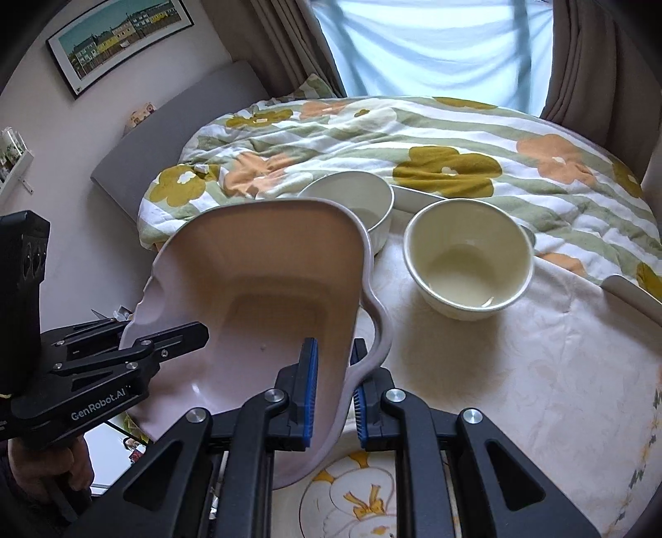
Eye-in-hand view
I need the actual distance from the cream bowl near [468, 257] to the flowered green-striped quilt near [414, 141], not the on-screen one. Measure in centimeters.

~58.1 cm

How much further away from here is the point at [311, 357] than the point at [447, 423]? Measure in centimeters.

~3.2 cm

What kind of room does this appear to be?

A bedroom

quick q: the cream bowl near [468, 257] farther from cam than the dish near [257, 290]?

Yep

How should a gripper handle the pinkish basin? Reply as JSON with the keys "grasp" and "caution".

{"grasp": "pinch the rim or side handle firmly", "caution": "keep it level and avoid squeezing hard enough to bend the wall"}

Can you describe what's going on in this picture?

Black gripper jaws hold a pinkish plastic basin near two pale round containers, with a flower-patterned quilt, a curtained window and a framed picture behind.

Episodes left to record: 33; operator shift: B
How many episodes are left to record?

33 episodes

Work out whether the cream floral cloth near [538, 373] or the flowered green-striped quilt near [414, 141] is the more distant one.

The flowered green-striped quilt

